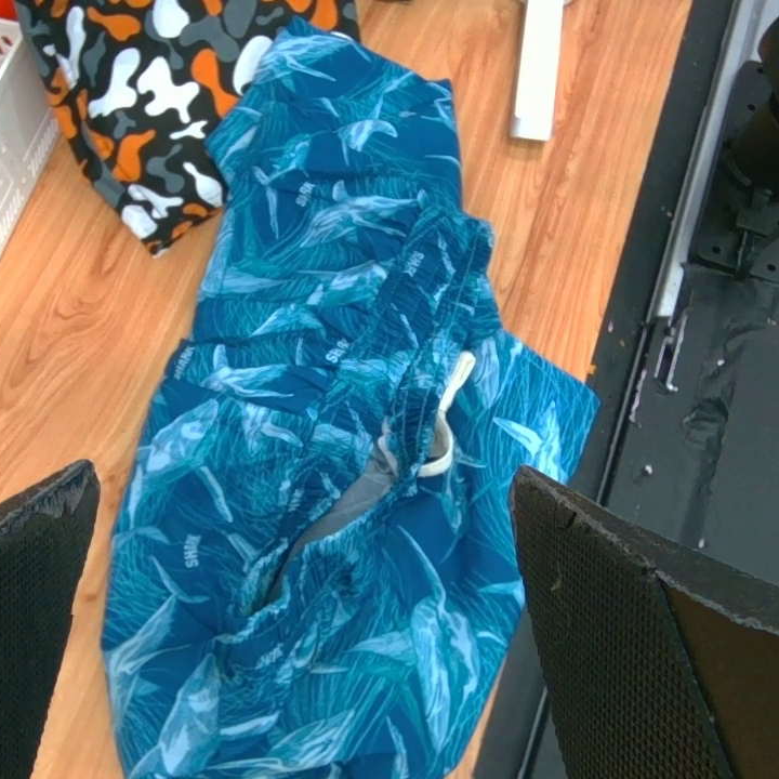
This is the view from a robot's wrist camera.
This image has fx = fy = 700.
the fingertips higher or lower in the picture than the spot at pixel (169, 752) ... higher
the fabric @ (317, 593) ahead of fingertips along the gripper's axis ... 8.0 centimeters
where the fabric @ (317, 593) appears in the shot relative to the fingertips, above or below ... below
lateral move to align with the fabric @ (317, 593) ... right: 0.7 centimeters
